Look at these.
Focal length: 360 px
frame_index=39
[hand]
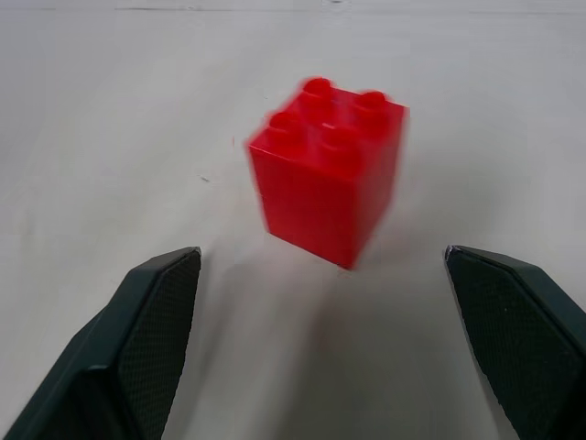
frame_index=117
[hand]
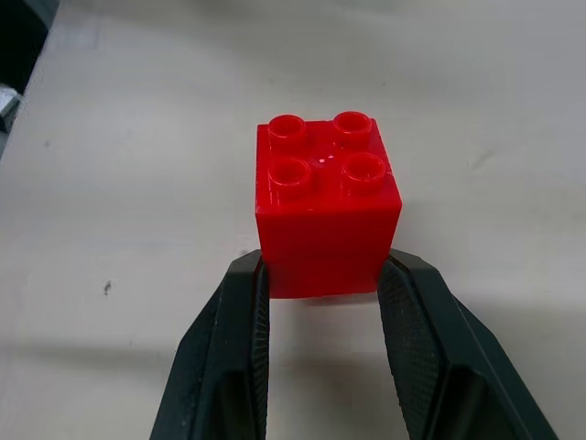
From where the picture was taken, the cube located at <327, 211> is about 76 millimeters away.
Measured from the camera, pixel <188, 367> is 61 millimeters away.
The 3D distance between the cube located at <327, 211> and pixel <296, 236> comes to 10 millimeters.
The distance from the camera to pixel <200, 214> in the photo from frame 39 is 120 millimeters.
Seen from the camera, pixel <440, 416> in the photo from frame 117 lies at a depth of 63 millimeters.
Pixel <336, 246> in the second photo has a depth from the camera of 83 millimeters.
